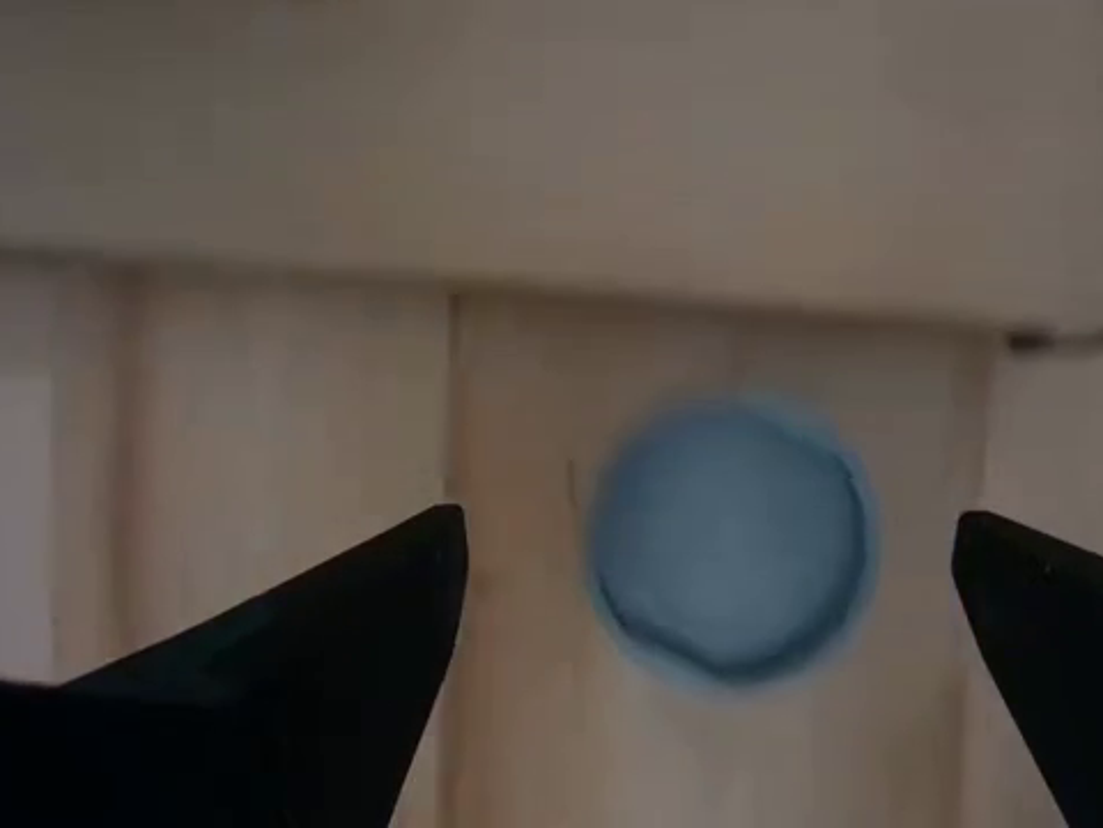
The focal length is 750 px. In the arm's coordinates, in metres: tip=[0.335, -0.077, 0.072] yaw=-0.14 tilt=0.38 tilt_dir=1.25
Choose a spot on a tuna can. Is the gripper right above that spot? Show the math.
Tuna can: pixel (729, 541)
Spot straight below the gripper: (688, 512)
Offset right in the picture ≈ 0.010 m
Offset up in the picture ≈ -0.007 m
Picture right, in the arm's axes = (cos(yaw), sin(yaw)) = (cos(-0.14), sin(-0.14)) = (0.990, -0.140)
Picture up, in the arm's axes = (-sin(yaw), cos(yaw)) = (0.140, 0.990)
Move = offset right · picture right + offset up · picture up = 0.010 · (0.990, -0.140) + (-0.007) · (0.140, 0.990) = (0.009, -0.008) m
Goal = tip + move = (0.335, -0.077) + (0.009, -0.008) = (0.344, -0.085) m
Distance to move = √(0.009² + (-0.008)²) = 0.012 m
Lined up (within 0.02 m)? 0.012 < 0.02, so yes
